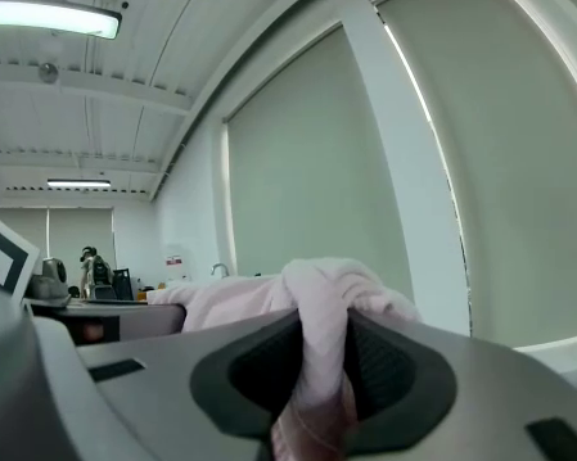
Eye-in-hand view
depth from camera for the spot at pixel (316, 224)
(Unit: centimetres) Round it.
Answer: approx. 116 centimetres
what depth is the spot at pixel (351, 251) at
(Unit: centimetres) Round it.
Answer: approx. 99 centimetres
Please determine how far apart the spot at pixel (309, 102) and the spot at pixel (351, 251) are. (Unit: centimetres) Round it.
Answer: approx. 102 centimetres
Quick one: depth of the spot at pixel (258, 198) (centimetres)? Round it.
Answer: approx. 157 centimetres
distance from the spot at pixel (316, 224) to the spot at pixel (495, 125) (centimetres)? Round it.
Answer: approx. 105 centimetres
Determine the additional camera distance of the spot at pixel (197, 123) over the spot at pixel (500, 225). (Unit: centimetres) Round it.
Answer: approx. 181 centimetres
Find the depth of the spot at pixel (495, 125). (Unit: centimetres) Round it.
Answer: approx. 45 centimetres
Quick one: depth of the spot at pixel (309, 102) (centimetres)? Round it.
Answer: approx. 115 centimetres
